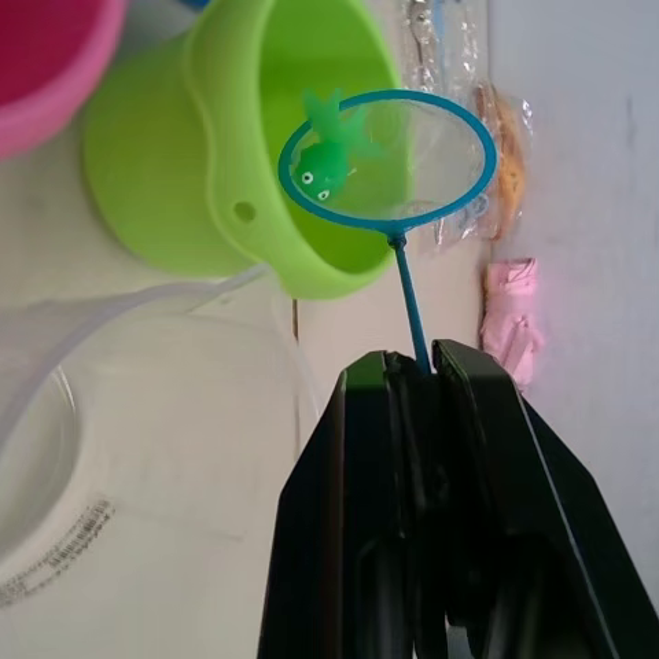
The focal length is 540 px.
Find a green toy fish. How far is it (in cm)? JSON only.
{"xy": [321, 168], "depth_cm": 18.4}
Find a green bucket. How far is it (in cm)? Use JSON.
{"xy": [224, 85], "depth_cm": 15.7}
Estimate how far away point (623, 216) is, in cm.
61.1
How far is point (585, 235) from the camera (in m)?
0.632
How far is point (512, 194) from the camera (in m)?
0.615
